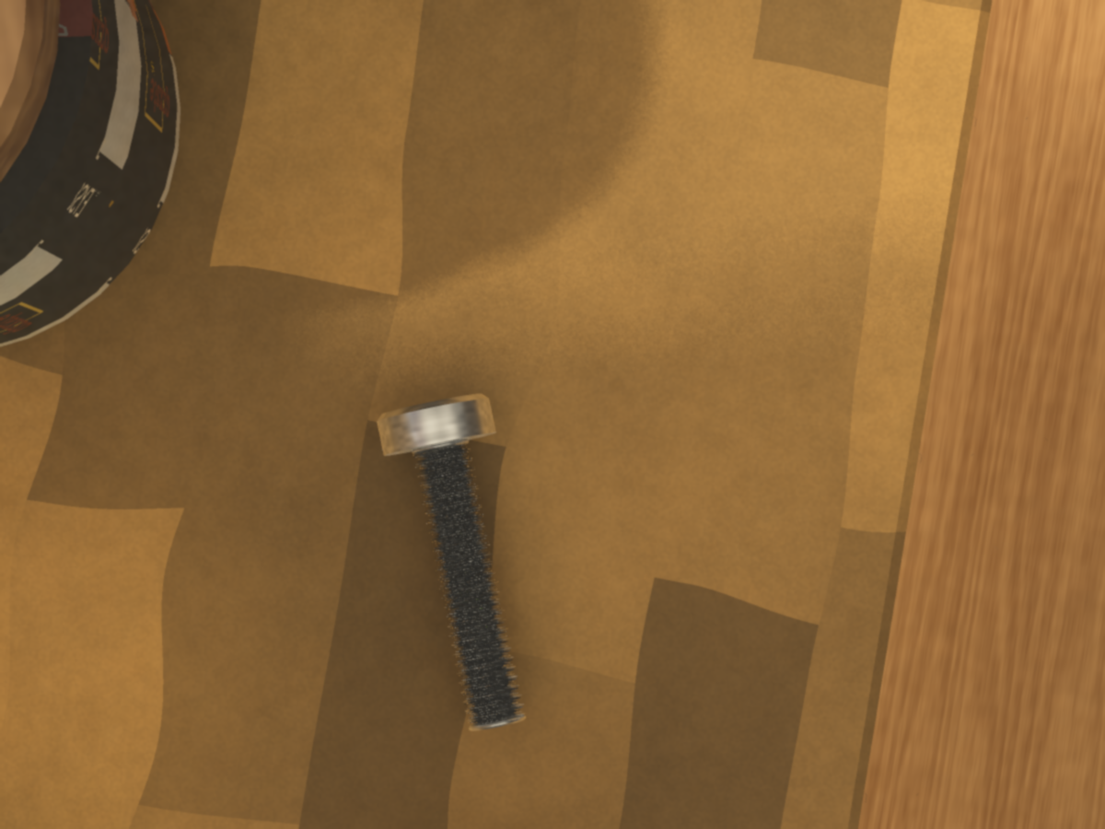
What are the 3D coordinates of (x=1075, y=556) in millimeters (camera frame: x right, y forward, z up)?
(266, 1421, -72)

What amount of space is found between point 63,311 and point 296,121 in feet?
0.170

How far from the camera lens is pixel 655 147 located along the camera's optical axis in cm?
47.5

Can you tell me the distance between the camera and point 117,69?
1.320 feet

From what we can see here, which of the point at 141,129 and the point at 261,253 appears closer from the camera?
the point at 141,129

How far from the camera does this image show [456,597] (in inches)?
18.14

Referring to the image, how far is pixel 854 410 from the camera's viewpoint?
1.553ft

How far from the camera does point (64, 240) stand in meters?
0.414

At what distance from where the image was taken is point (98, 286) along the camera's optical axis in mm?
462

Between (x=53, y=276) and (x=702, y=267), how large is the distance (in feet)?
0.367

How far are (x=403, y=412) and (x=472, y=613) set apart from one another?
0.035m

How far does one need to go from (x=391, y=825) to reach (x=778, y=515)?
0.084 meters

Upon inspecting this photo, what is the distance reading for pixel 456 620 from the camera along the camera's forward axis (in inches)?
18.11

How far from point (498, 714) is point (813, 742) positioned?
5.5 centimetres

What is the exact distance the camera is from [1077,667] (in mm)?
1419

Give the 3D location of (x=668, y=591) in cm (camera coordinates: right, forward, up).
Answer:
(2.0, 47.2, -3.0)

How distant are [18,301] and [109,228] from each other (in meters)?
0.019

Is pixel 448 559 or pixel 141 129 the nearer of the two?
pixel 141 129

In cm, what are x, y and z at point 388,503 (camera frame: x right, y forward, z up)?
(-2.8, 47.3, -1.5)

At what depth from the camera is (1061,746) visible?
1418 mm
